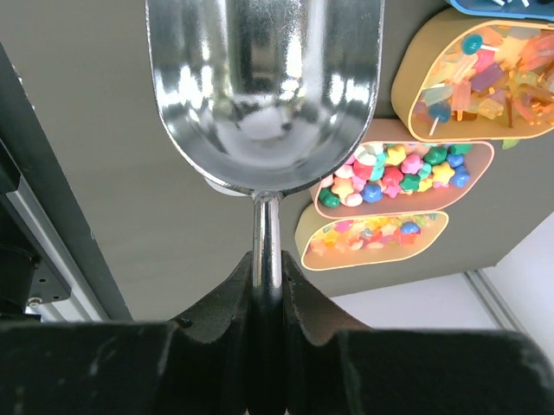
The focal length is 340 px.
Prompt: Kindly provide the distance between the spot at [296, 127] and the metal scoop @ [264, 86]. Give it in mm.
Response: 15 millimetres

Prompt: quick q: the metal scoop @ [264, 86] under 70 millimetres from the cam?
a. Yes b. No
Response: b. No

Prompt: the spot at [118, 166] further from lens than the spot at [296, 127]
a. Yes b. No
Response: a. Yes

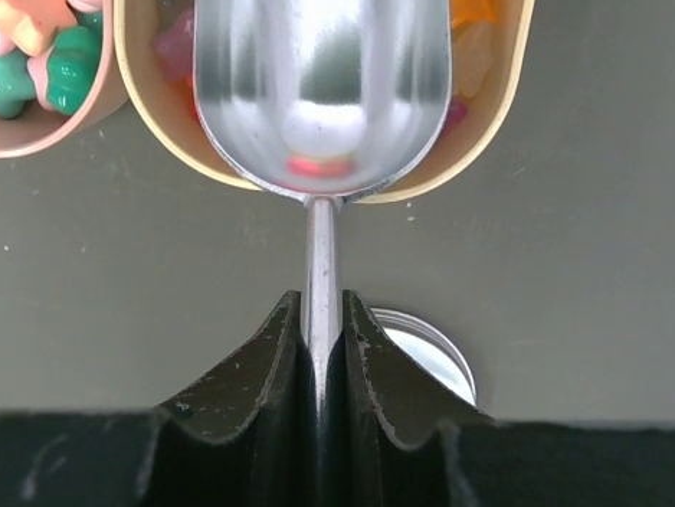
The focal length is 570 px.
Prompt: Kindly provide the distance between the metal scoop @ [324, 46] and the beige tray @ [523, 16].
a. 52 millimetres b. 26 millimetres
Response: a. 52 millimetres

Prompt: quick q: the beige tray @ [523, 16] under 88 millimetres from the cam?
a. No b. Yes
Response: a. No

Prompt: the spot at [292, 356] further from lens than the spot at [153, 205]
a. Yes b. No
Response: b. No

